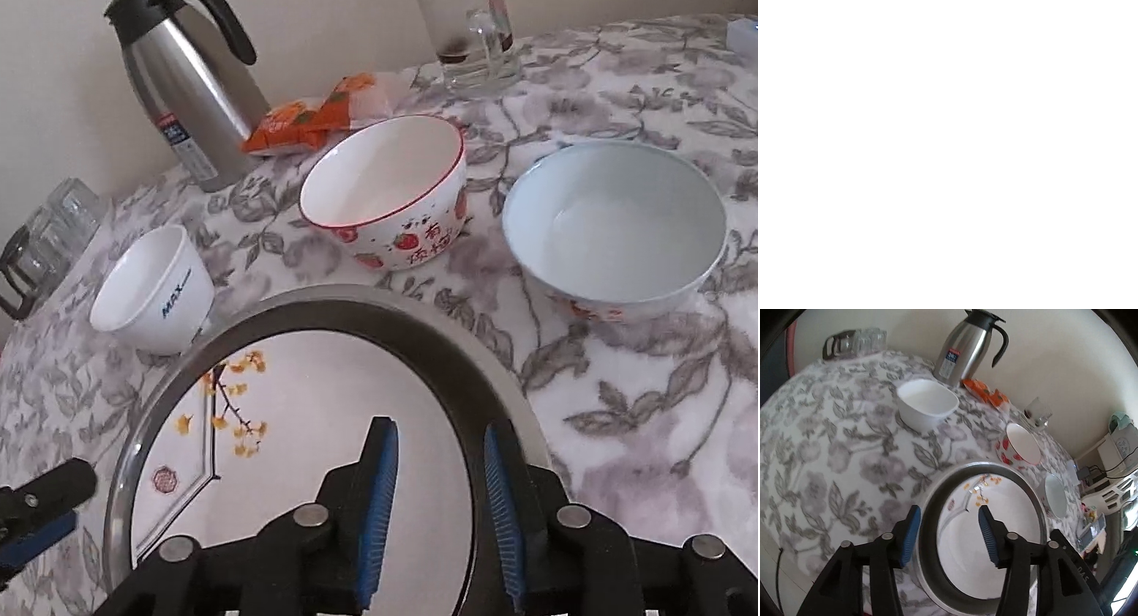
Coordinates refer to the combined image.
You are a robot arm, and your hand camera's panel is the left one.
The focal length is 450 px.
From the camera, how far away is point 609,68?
1.158 ft

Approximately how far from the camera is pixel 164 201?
1.906ft

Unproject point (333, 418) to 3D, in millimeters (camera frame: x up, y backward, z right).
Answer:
(-52, -209, -22)

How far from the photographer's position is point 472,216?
0.999 feet

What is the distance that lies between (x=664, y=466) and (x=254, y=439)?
203 millimetres

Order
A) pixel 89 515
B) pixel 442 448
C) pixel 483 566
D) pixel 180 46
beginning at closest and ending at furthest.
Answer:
pixel 483 566
pixel 442 448
pixel 89 515
pixel 180 46

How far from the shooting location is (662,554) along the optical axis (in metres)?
0.06

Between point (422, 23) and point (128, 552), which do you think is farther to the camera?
point (422, 23)

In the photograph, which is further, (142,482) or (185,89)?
(185,89)

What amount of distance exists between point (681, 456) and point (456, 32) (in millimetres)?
383

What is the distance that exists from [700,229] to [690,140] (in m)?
0.14

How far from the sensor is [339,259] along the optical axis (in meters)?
0.34

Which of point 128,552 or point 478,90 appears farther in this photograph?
point 478,90

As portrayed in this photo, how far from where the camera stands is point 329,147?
44.6cm

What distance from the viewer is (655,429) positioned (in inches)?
6.90

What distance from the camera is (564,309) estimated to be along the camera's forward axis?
234 mm

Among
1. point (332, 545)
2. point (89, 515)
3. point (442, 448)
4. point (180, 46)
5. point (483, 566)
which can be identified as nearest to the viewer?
point (332, 545)

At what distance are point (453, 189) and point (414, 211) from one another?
1.20 inches

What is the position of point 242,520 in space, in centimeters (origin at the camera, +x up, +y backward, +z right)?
(-10.8, -20.7, -7.3)

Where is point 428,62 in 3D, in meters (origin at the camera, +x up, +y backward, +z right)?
(0.318, -0.521, 0.056)

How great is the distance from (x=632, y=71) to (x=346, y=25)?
348 millimetres

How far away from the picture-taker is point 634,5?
406 mm

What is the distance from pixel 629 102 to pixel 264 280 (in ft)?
1.11
